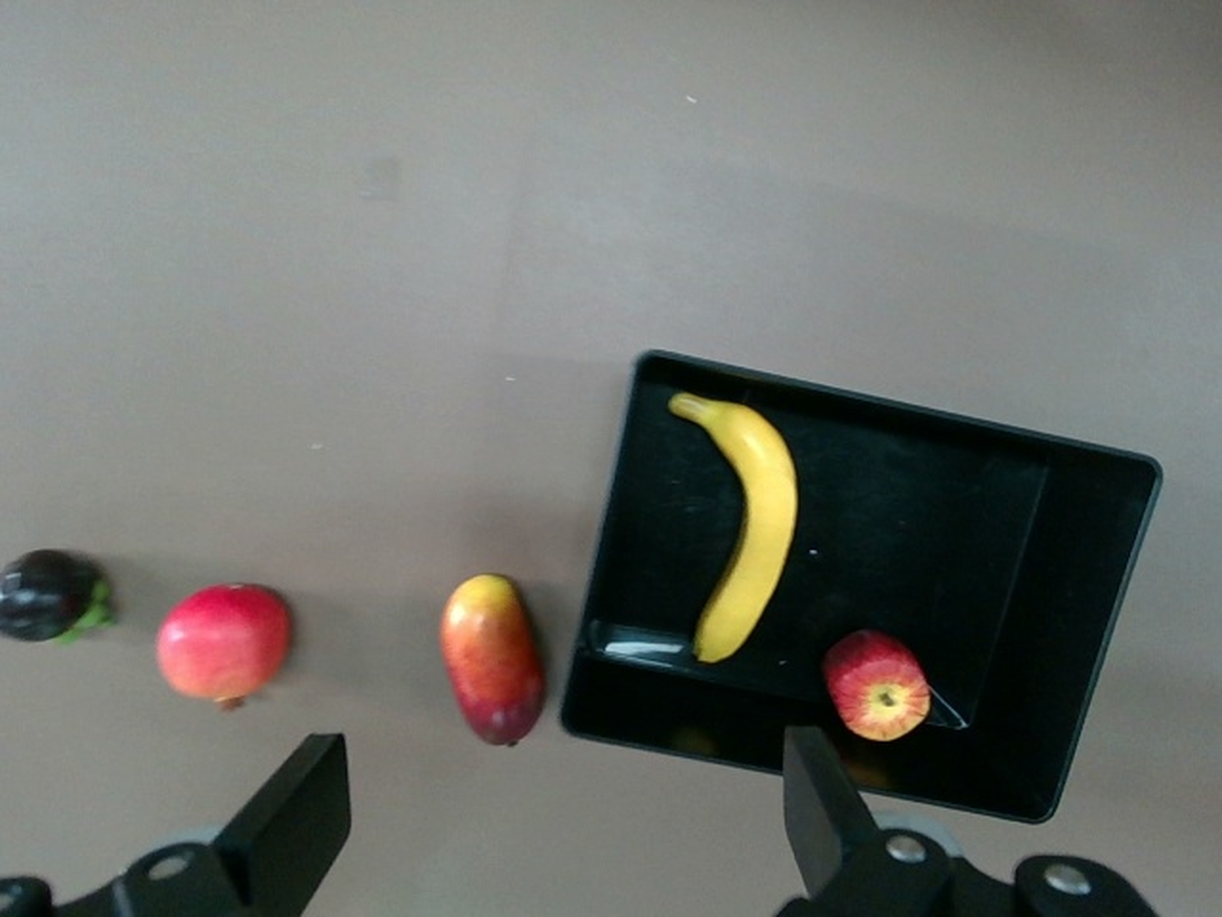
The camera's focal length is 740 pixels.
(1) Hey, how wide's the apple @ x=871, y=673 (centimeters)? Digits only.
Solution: 6.4
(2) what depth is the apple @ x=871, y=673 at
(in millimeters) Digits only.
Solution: 494
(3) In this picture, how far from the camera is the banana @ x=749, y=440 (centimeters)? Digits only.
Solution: 49.4
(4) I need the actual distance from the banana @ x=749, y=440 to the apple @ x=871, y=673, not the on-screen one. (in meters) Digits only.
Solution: 0.176
